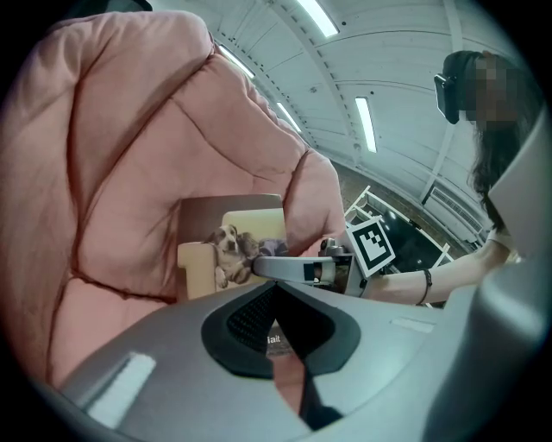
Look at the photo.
Operator: So how far away from us is pixel column 259, row 205 in this picture?
A: 10 centimeters
B: 19 centimeters
Robot: B: 19 centimeters
Operator: What distance is pixel column 180, row 213 from the camera at?
A: 17 centimeters
B: 33 centimeters
Robot: A: 17 centimeters
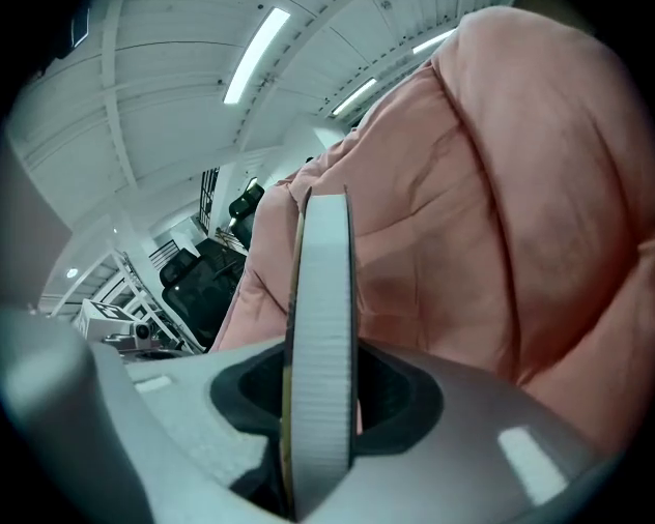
Operator: So how far away from us is pixel column 296, row 295 in this picture?
A: 4 centimeters
B: 8 centimeters
Robot: B: 8 centimeters
Operator: What distance is pixel column 363, row 268 from the camera at?
A: 27 centimeters
B: 14 centimeters
Robot: A: 27 centimeters
